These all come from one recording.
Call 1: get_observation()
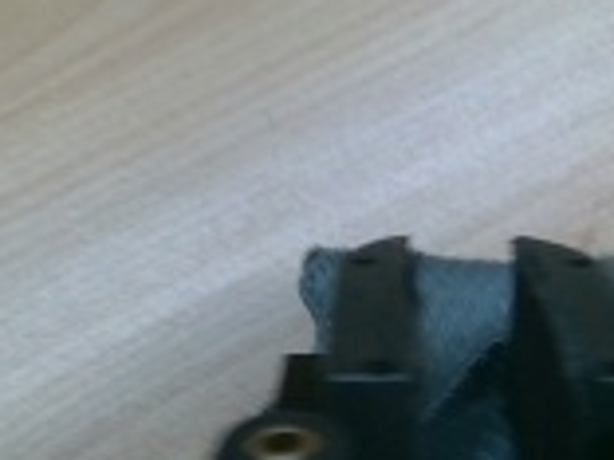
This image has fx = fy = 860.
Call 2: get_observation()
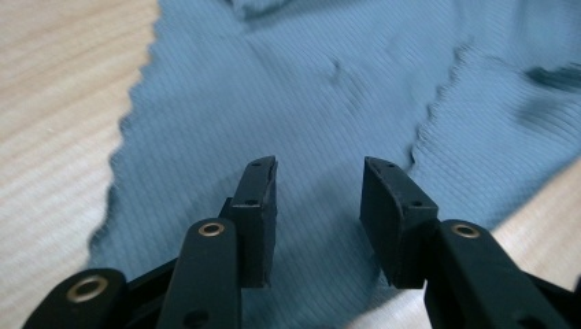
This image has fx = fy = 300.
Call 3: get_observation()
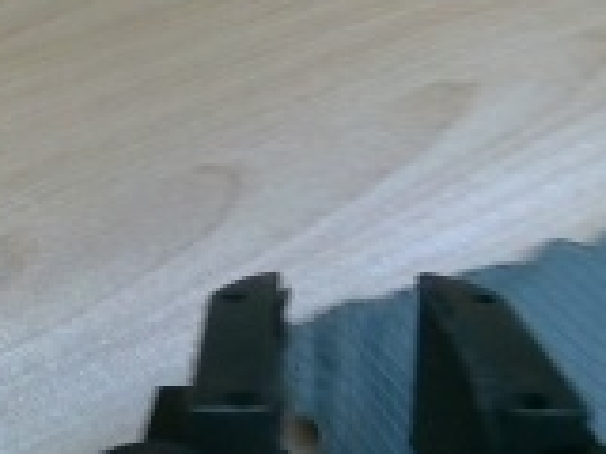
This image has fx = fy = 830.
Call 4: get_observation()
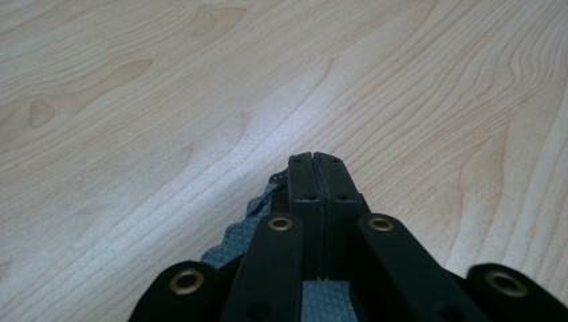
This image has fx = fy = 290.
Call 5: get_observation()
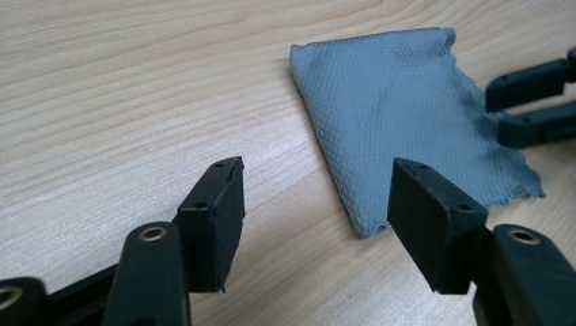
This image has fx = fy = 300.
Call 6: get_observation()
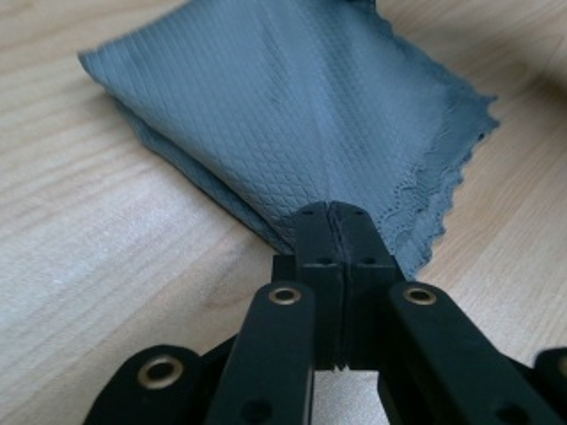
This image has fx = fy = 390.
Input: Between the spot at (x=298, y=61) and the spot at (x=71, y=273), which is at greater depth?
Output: Looking at the spot at (x=298, y=61) and the spot at (x=71, y=273), the one further back is the spot at (x=298, y=61).
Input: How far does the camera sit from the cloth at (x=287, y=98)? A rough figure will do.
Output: The cloth at (x=287, y=98) sits 12 cm from the camera.
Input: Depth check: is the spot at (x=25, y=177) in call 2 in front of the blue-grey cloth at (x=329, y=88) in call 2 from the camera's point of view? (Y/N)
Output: Y
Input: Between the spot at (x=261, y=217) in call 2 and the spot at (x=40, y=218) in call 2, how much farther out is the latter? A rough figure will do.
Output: Along the optical axis, the spot at (x=40, y=218) in call 2 lies beyond the spot at (x=261, y=217) in call 2 by 3 cm.
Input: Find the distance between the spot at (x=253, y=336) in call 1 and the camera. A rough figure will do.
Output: Relative to the camera, the spot at (x=253, y=336) in call 1 sits at a depth of 14 cm.
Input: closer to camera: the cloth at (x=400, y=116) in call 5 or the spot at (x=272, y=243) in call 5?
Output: Of the cloth at (x=400, y=116) in call 5 and the spot at (x=272, y=243) in call 5, the one in front from the camera's view is the spot at (x=272, y=243) in call 5.
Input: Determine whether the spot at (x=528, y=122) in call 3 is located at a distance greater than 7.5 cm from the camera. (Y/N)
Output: Y
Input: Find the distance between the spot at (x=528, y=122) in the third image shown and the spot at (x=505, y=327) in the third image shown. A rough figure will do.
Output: The distance separating the spot at (x=528, y=122) in the third image shown and the spot at (x=505, y=327) in the third image shown is roughly 9 cm.
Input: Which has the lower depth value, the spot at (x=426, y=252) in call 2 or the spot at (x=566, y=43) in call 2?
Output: Comparing the spot at (x=426, y=252) in call 2 with the spot at (x=566, y=43) in call 2, the nearer to the camera is the spot at (x=426, y=252) in call 2.
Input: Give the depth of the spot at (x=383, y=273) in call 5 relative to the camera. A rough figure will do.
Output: The range from the camera to the spot at (x=383, y=273) in call 5 is 13 cm.
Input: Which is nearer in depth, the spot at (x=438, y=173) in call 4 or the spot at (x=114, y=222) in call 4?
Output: The spot at (x=438, y=173) in call 4 and the spot at (x=114, y=222) in call 4 differ in depth, and the closer of them is the spot at (x=114, y=222) in call 4.
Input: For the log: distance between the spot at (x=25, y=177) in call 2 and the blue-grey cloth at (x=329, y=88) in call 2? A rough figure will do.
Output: The Euclidean distance from the spot at (x=25, y=177) in call 2 to the blue-grey cloth at (x=329, y=88) in call 2 measures 12 cm.
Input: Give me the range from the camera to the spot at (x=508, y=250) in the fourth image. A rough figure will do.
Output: The distance between the lens and the spot at (x=508, y=250) in the fourth image is 14 cm.
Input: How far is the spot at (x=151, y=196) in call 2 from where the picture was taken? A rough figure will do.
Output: The depth of the spot at (x=151, y=196) in call 2 is 11 cm.
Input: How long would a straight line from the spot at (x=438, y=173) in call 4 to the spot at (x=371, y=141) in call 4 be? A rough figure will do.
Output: A straight line from the spot at (x=438, y=173) in call 4 to the spot at (x=371, y=141) in call 4 would be 4 cm long.
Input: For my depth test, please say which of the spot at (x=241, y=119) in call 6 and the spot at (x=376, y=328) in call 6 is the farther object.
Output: Out of the spot at (x=241, y=119) in call 6 and the spot at (x=376, y=328) in call 6, the one further from the camera is the spot at (x=241, y=119) in call 6.
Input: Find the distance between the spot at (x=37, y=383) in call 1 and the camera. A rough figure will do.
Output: The z-distance from the camera to the spot at (x=37, y=383) in call 1 is 14 cm.
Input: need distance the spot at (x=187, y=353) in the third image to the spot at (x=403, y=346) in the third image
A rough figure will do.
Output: The 3D distance between the spot at (x=187, y=353) in the third image and the spot at (x=403, y=346) in the third image comes to 4 cm.
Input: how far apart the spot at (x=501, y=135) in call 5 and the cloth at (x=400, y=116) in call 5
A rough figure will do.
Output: The segment joining the spot at (x=501, y=135) in call 5 and the cloth at (x=400, y=116) in call 5 has a length of 6 cm.
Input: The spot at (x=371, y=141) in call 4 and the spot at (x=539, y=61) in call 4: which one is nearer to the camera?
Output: Looking at the spot at (x=371, y=141) in call 4 and the spot at (x=539, y=61) in call 4, what sits nearer the lens is the spot at (x=371, y=141) in call 4.
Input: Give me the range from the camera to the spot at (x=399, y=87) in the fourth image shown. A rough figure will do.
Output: Seen from the camera, the spot at (x=399, y=87) in the fourth image shown lies at a depth of 17 cm.
